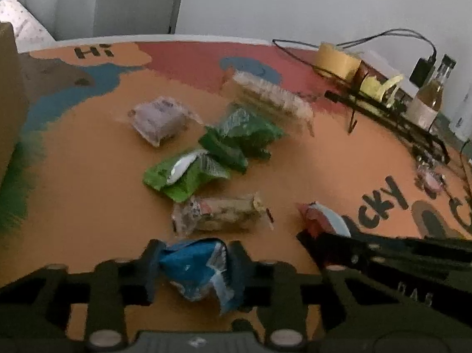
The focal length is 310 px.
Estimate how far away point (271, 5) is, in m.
1.121
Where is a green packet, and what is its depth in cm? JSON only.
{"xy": [179, 175], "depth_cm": 20.5}
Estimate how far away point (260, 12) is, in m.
1.188
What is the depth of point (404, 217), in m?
0.257
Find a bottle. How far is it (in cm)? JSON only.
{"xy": [426, 104], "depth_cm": 39.6}
